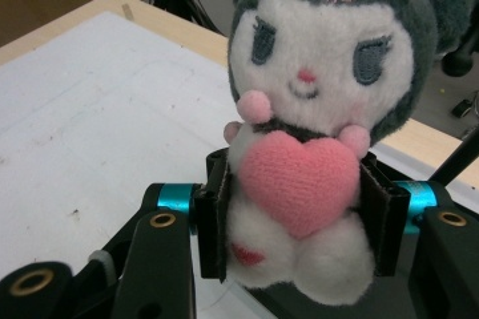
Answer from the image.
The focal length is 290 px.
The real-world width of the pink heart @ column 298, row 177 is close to 0.03 m.
